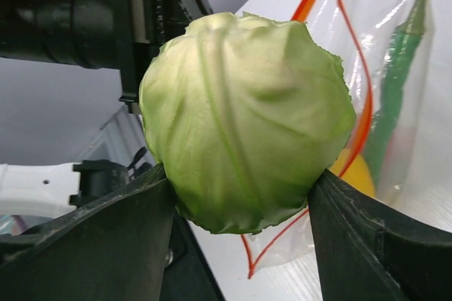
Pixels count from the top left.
Input: width of the round pale-green cabbage in m? Just the number.
Output: 0.082
Input: Can you tell how far the round pale-green cabbage is from the camera in m? Just the number.
Output: 0.108
